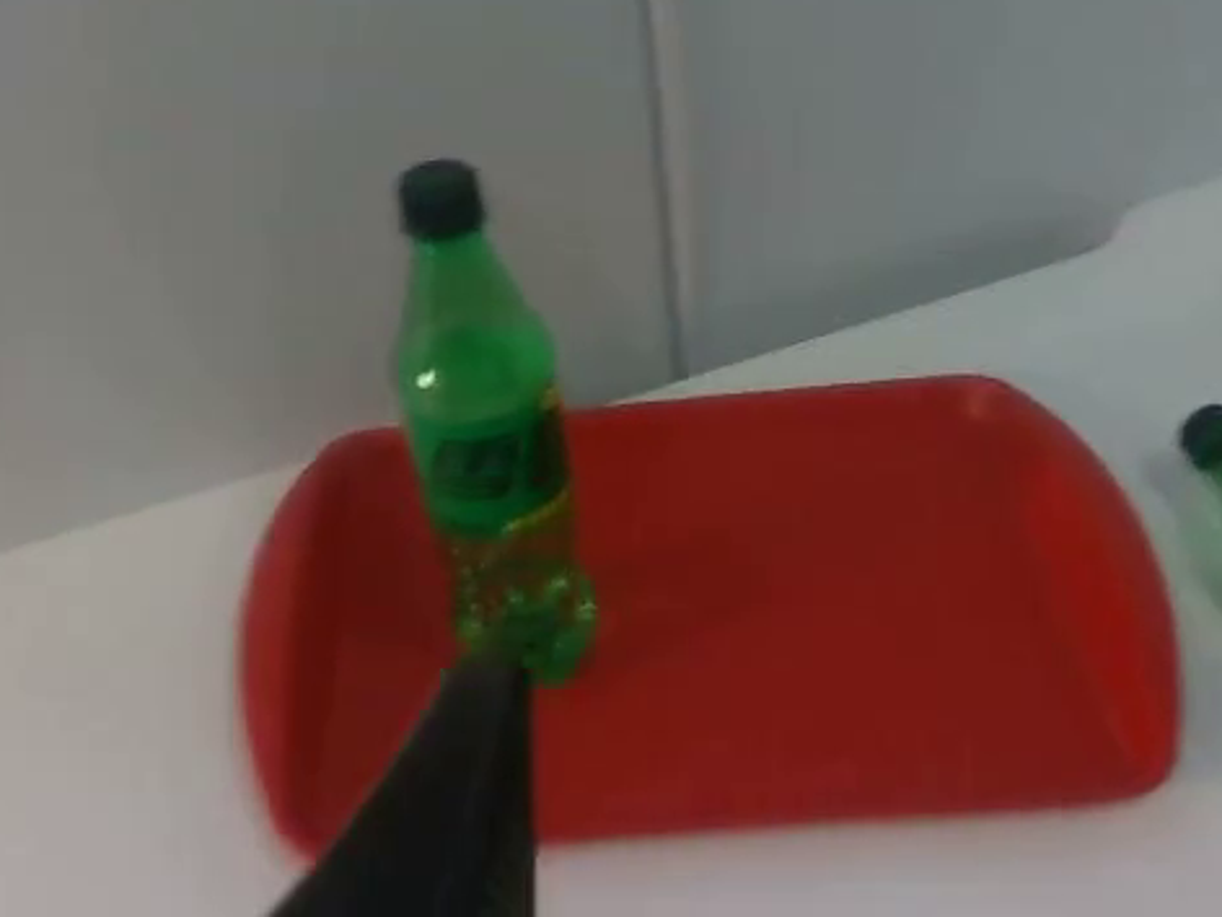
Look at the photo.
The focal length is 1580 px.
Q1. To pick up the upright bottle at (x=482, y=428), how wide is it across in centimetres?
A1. About 5.9 centimetres, judging by the image.

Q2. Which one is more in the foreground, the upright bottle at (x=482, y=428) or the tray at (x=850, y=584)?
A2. the upright bottle

